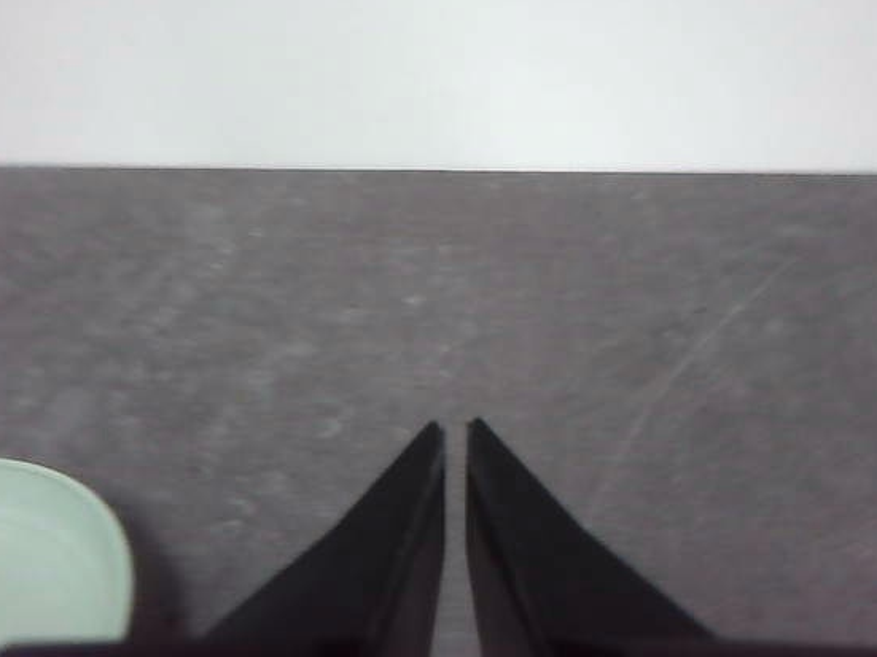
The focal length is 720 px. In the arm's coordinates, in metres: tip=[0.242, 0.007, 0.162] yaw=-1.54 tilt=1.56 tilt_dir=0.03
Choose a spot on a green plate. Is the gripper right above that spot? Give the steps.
Green plate: pixel (16, 552)
Spot straight below the gripper: below the picture
Error right in the picture ≈ -0.177 m
Error up in the picture ≈ 0.117 m
Picture right, in the arm's axes = (cos(yaw), sin(yaw)) = (cos(-1.54), sin(-1.54)) = (0.031, -1.000)
Picture up, in the arm's axes = (-sin(yaw), cos(yaw)) = (1.000, 0.031)
Move = error right × picture right + error up × picture up = -0.177 × (0.031, -1.000) + 0.117 × (1.000, 0.031) = (0.112, 0.181) m
Goal = tip + move = (0.242, 0.007) + (0.112, 0.181) = (0.354, 0.188) m
Length of the move = √(0.112² + 0.181²) = 0.213 m
Lined up (within 0.02 m)? 0.213 ≥ 0.02, so no
